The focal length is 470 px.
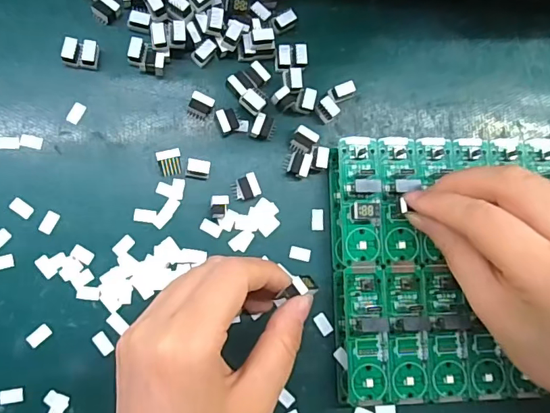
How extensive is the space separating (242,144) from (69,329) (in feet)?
0.436

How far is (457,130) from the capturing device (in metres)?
0.292

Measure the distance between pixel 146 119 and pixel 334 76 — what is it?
0.112 meters

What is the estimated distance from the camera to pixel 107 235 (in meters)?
0.243

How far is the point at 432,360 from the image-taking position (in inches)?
10.22

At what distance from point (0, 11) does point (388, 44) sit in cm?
22.3

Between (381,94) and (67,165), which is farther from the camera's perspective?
(381,94)

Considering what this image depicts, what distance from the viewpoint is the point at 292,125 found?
0.882 ft

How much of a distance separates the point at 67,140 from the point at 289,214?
5.00 inches

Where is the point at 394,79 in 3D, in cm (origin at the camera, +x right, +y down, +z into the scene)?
(7.1, -7.6, 28.7)

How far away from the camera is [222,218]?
0.843ft

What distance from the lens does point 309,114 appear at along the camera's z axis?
271mm

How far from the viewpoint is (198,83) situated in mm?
260

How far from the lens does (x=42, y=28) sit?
9.66 inches

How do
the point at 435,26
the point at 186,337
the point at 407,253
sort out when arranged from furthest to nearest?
1. the point at 435,26
2. the point at 407,253
3. the point at 186,337

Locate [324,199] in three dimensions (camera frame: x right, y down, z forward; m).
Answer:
(0.028, -0.004, 0.271)

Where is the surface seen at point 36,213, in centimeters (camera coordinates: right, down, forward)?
(-12.4, 0.4, 23.6)

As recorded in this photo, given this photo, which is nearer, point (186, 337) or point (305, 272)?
point (186, 337)

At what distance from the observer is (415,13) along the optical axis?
295 mm

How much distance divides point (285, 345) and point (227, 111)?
0.123 meters

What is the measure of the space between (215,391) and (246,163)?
0.124m

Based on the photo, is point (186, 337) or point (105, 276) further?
point (105, 276)

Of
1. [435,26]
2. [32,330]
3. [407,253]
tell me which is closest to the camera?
[32,330]
